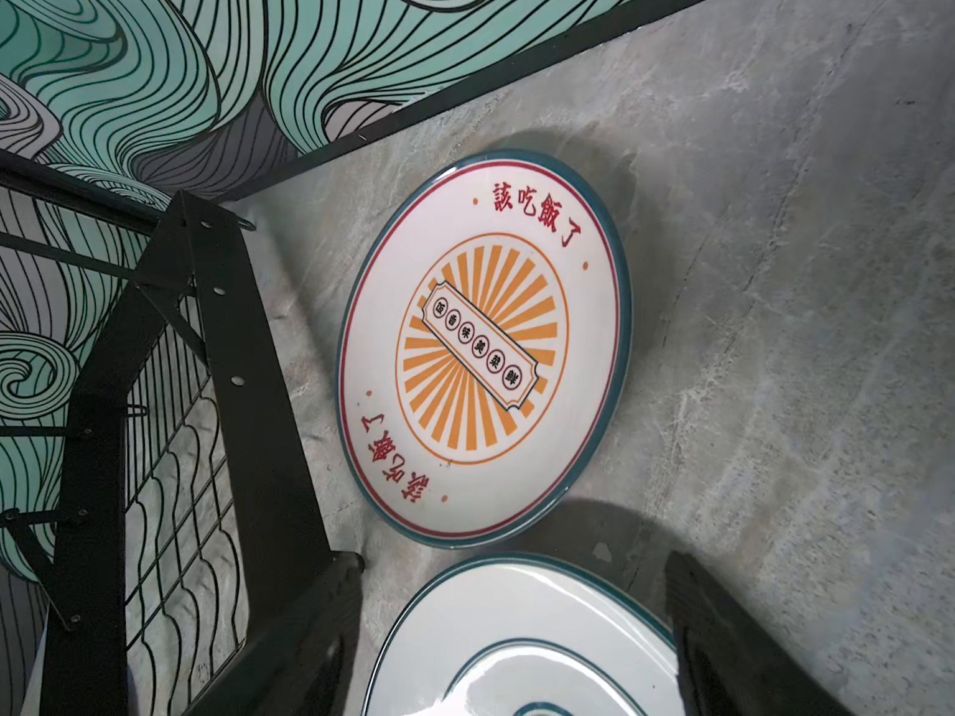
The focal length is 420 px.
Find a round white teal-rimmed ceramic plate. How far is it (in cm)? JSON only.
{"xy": [487, 328], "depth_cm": 25.0}
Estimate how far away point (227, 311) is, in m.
0.331
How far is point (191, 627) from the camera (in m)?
0.341
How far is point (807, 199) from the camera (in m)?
0.174
